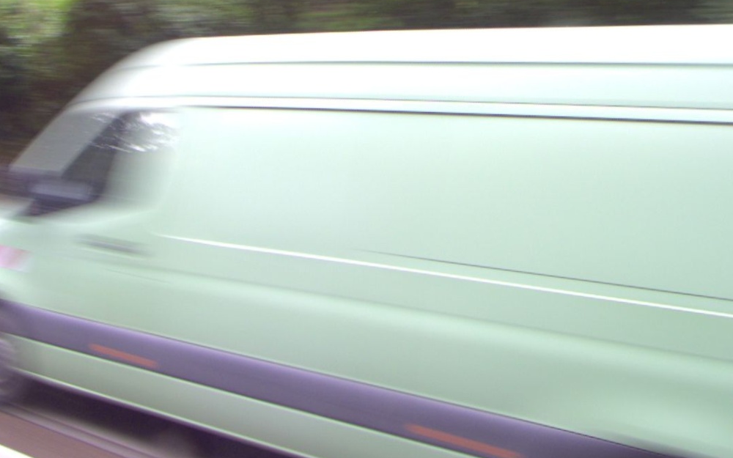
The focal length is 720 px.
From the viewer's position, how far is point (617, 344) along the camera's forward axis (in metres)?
3.18

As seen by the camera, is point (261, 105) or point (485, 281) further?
point (261, 105)

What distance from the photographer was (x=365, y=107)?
12.6 feet

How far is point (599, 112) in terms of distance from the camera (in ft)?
11.1

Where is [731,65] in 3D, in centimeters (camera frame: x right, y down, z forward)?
(155, -67, 323)

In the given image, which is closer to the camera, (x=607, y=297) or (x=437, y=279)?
(x=607, y=297)

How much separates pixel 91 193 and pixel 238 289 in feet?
4.80

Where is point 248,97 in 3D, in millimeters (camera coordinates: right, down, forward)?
(-690, -732, 4145)

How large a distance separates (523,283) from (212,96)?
2110 mm

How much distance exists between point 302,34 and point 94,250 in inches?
71.6

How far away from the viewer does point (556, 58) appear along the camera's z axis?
351 cm

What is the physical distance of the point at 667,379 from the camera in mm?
3081

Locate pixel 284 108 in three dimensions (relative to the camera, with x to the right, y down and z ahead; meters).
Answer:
(-0.47, -0.65, 4.03)

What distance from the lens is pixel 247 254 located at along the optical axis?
394 cm

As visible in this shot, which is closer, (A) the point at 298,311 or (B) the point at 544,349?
(B) the point at 544,349

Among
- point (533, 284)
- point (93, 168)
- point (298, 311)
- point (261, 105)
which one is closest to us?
point (533, 284)

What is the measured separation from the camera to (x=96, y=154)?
454cm

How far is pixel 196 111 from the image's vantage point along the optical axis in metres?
4.27

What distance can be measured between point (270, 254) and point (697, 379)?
2.09 meters

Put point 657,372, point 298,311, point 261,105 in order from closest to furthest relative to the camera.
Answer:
point 657,372, point 298,311, point 261,105

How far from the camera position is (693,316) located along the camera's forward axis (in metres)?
3.10

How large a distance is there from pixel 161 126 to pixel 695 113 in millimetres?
2889

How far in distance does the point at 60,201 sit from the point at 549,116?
3165 mm
